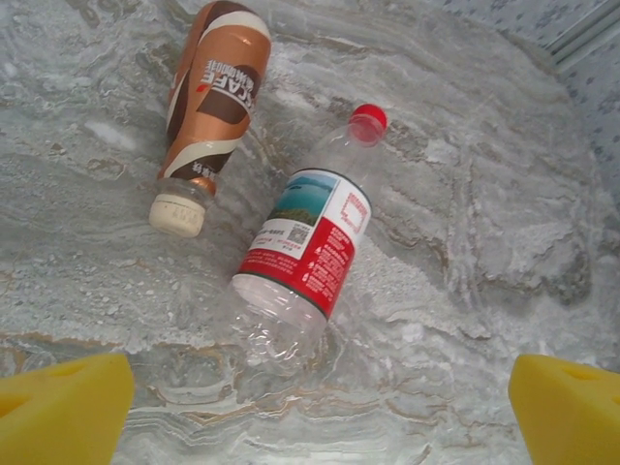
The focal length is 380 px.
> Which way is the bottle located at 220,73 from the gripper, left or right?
left
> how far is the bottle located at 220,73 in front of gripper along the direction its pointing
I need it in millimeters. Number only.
196
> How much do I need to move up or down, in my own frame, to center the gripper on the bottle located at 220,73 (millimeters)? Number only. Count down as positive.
-60
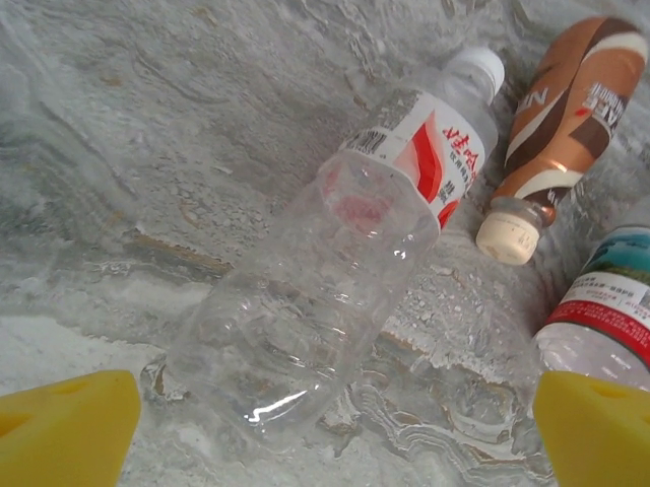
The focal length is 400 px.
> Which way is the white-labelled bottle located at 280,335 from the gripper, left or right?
left
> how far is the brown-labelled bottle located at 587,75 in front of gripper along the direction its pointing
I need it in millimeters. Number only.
185
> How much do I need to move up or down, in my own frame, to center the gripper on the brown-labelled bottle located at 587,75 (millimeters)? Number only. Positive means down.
-61
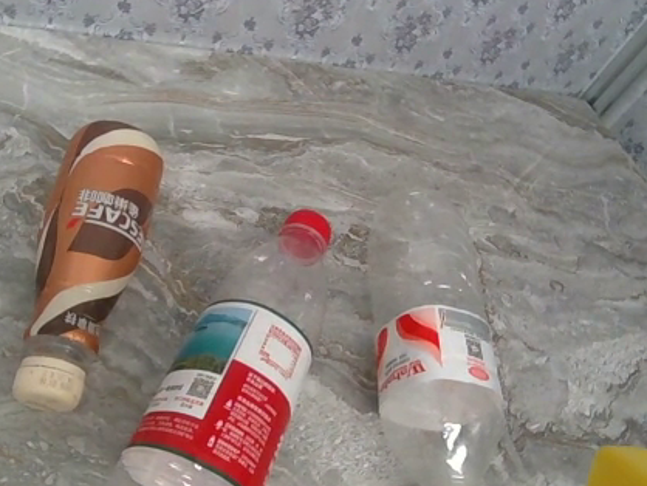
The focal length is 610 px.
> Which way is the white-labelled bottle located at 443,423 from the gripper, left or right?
right
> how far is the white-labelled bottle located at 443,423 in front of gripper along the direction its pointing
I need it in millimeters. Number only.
185
